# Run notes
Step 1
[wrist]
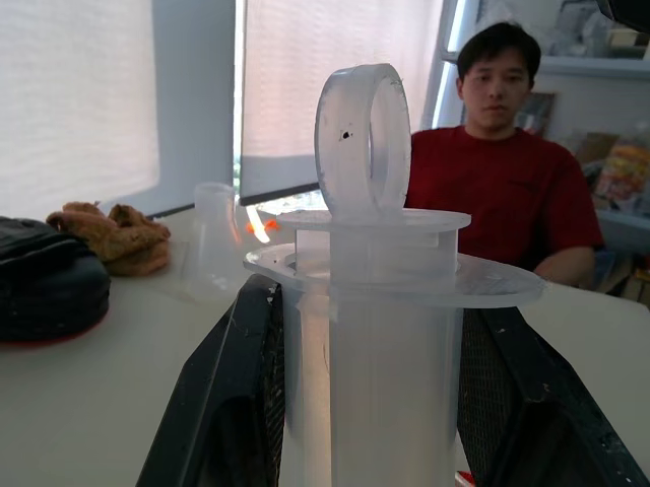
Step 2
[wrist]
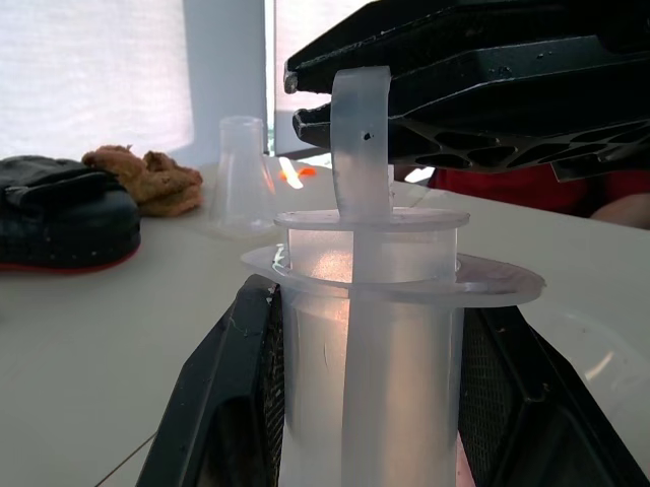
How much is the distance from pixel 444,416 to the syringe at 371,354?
0.8 inches

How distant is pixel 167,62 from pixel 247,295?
35.2 inches

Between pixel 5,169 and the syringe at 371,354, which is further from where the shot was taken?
pixel 5,169

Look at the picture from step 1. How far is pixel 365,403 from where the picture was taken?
3.1 inches

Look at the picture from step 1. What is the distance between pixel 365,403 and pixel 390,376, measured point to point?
0.3 inches

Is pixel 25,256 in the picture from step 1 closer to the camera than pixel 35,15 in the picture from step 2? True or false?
true

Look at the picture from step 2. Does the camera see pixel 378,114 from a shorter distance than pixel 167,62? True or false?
true

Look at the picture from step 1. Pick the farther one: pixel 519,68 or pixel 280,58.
pixel 280,58

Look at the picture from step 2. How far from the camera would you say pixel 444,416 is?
3.1 inches

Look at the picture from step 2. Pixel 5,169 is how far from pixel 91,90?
16.0 inches

